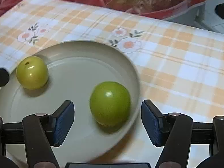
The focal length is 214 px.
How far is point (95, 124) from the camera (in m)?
0.244
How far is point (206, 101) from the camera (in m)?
0.245
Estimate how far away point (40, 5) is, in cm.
51.3
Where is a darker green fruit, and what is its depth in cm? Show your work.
Position in the image: (110, 103)
Edges: (107, 128), (112, 81)
Apparent size = √((112 − 107)² + (128 − 81)²) = 47 px
Physical size ≈ 5.3 cm
Depth = focal length × physical size / apparent size = 214 × 5.3 / 47 = 24.1 cm
